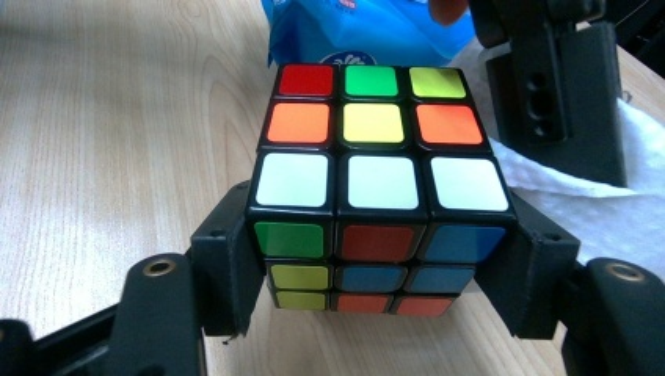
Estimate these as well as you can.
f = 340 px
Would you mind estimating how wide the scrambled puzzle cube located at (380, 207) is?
5.4cm
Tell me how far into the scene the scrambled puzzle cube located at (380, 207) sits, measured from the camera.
It's roughly 6.9cm from the lens.
